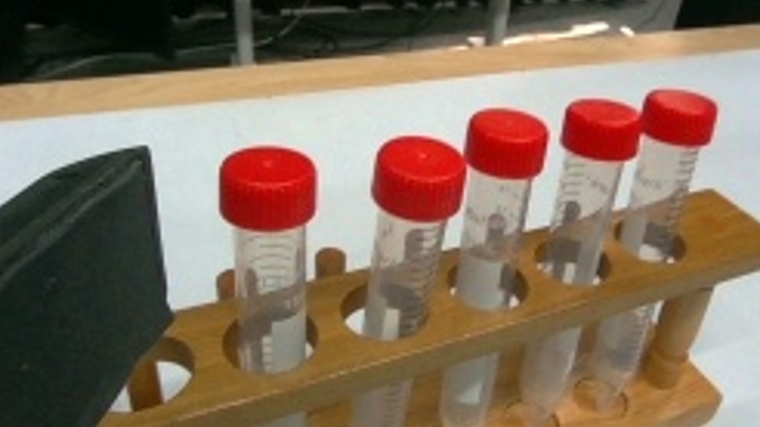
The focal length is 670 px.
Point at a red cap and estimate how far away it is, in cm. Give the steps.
Pixel: (270, 171)
Edges: (220, 188), (313, 188)
Apparent size = 313 - 220 = 93 px
Real size: about 1.9 cm
Distance from the camera = focal length * real size / apparent size = 670 * 1.9 / 93 = 13.7 cm
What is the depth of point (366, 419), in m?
0.191
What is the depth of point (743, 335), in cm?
30.0
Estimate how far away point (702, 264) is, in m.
0.206
